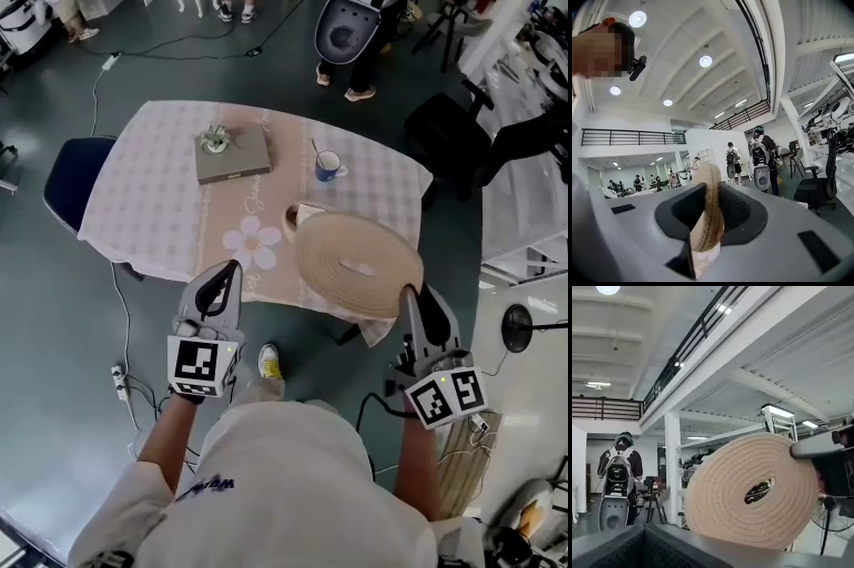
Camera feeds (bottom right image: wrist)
Which one is closer up, the spot at pixel (671,407) or the spot at pixel (634,414)?
The spot at pixel (671,407).
Which is nearest the camera out of the spot at pixel (582,329) and the spot at pixel (581,497)?
The spot at pixel (581,497).
If I'm looking through this camera, how far away is the spot at pixel (716,368)? Report lengths in metres.
2.06 m.
